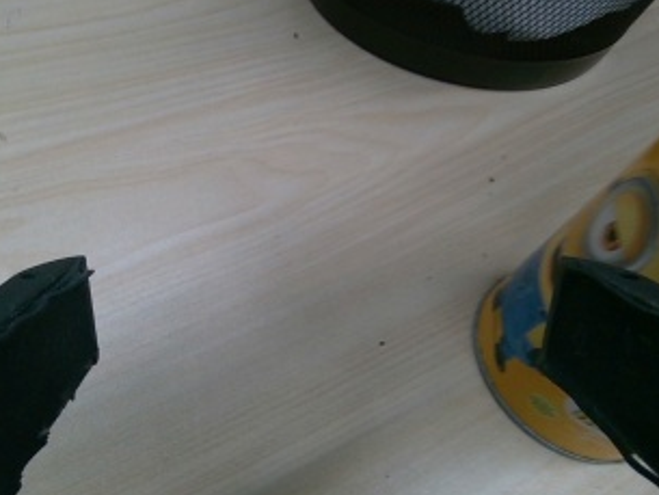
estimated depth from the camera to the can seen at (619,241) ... 112 millimetres
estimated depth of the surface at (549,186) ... 222 millimetres
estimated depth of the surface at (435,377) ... 164 millimetres
